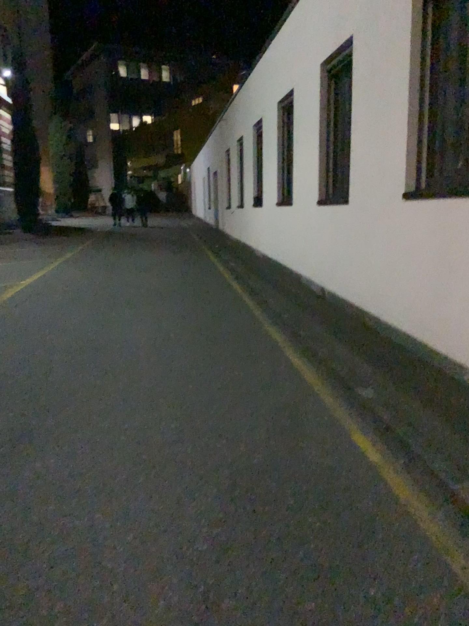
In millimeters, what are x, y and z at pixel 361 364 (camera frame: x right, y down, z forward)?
(1066, 484, 4332)

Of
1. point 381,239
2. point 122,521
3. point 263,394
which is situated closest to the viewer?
point 122,521

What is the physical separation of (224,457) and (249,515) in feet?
1.78

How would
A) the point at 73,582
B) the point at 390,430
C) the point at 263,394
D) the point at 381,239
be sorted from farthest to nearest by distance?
the point at 381,239 → the point at 263,394 → the point at 390,430 → the point at 73,582

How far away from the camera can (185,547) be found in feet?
6.88

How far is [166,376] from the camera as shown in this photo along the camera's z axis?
13.3 feet

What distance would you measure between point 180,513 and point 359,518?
2.63ft

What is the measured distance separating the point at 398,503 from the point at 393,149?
3.17 meters

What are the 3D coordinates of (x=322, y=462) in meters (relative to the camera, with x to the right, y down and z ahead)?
(0.48, 0.85, 2.83)

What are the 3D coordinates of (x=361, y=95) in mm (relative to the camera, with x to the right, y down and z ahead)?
(1228, -2018, 4988)

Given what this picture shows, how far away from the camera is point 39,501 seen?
2.39 meters

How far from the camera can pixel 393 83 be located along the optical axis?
4.44 m

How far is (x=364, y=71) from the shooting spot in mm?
4902

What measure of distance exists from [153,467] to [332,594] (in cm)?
116

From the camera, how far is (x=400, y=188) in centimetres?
453

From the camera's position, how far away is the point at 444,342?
3.85m

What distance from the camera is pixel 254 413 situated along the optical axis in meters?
3.43

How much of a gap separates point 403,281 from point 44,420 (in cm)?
305

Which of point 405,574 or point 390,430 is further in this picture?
point 390,430

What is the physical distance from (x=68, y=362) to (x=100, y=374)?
0.43m

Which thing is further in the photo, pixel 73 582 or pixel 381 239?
pixel 381 239

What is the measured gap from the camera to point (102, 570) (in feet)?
6.45

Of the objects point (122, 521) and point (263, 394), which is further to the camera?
point (263, 394)
